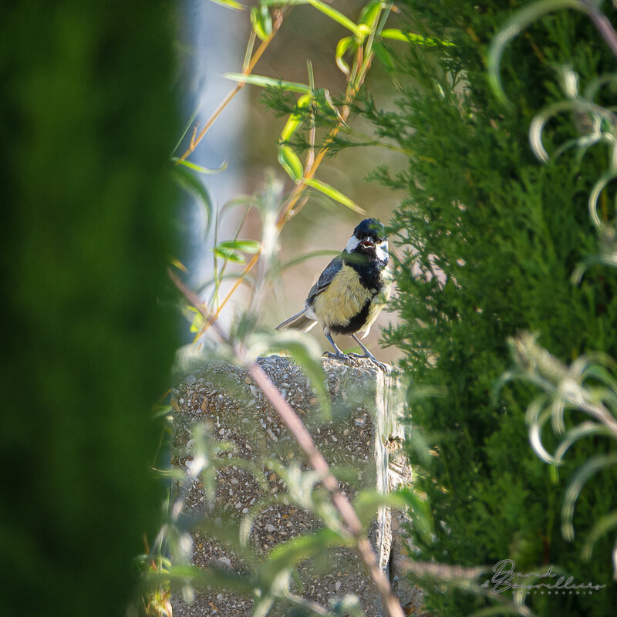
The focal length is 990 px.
Prompt: So how far is the slender green leaf @ (268, 82) from the spot at pixel (82, 133)? (in cm) Round it. Number only.
Response: 27

Prompt: Of the willow-like leaf @ (413, 38) and the thin twig @ (237, 85), which is a longer way from the camera?
Response: thin twig

Prompt: For this image, determine the depth of the slender green leaf @ (268, 82). (in cm) Round it. Number only.
Response: 72

